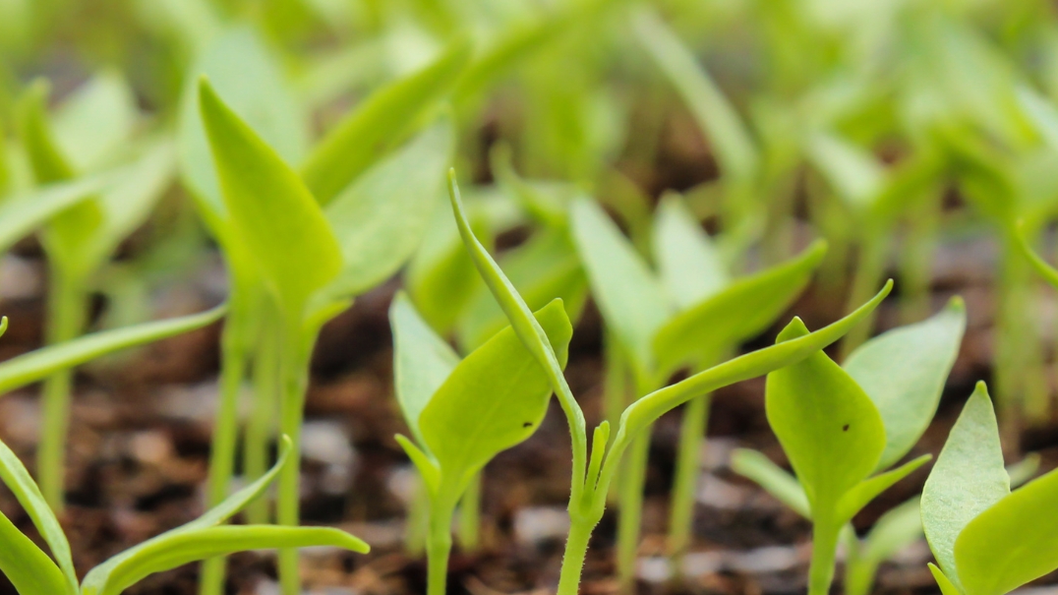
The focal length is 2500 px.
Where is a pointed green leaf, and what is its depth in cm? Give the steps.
Position in the image: (269, 208)
Edges: (202, 82), (315, 291)
Apparent size = √((315 − 202)² + (291 − 82)²) = 238 px
True size ≈ 2.8 cm
Depth = focal length × true size / apparent size = 2500 × 2.8 / 238 = 29.4 cm
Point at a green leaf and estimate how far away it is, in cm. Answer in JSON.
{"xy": [77, 354], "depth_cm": 27.7}
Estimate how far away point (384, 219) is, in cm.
30.9
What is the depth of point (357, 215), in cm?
31.0
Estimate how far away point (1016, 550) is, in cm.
25.7
